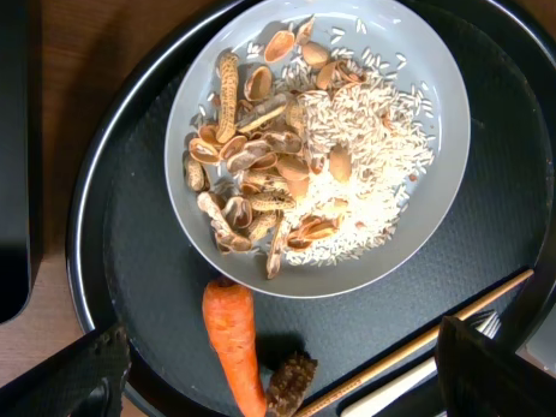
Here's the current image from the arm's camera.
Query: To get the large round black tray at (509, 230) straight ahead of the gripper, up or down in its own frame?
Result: down
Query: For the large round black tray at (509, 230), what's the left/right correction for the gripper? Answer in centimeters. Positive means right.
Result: +17.5
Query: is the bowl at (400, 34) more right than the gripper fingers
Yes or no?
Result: Yes
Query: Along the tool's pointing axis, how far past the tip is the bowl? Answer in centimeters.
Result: 16.9
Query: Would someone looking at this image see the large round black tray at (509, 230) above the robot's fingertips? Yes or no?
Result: Yes
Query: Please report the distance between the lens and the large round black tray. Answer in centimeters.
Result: 30.2
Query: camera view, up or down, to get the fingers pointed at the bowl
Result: up
